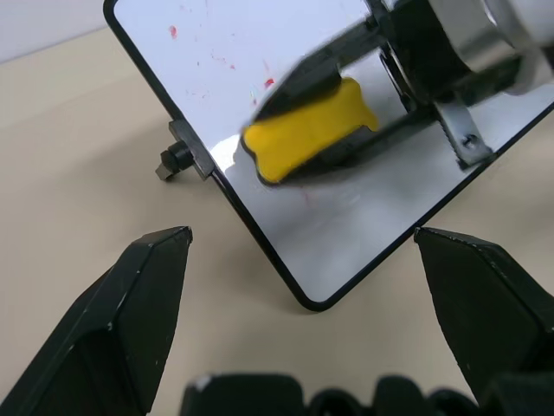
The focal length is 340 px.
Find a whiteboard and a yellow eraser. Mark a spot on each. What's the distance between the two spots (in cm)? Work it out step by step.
Whiteboard: at (214, 52), depth ~ 17.6 cm
Yellow eraser: at (281, 142), depth ~ 16.4 cm
Gap across the image ~ 6.0 cm
Depth gap = 17.6 - 16.4 = 1.2 cm
Distance = sqrt(gap across the image**2 + depth gap**2) = sqrt(6.0**2 + 1.2**2) = 6.1 cm
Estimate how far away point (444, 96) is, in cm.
14.4
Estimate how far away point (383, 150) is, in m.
0.164
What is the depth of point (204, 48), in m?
0.174
